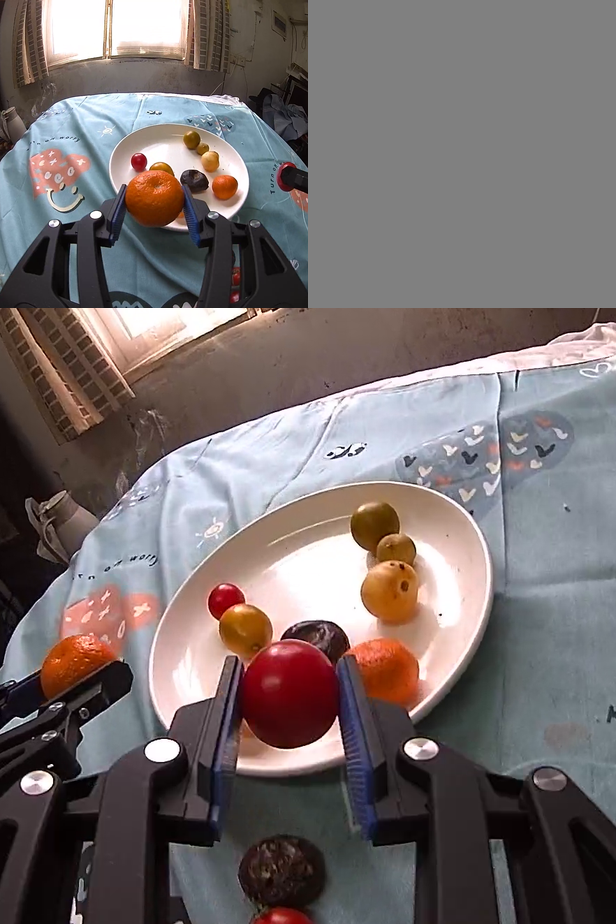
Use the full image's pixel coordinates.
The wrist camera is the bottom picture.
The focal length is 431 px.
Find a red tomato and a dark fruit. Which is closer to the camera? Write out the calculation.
Red tomato: at (291, 693), depth ≈ 10.2 cm
Dark fruit: at (281, 868), depth ≈ 17.1 cm
Compare the depths: 10.2 < 17.1
Answer: red tomato
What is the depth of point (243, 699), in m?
0.106
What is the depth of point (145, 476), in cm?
77.2
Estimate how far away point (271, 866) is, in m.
0.174
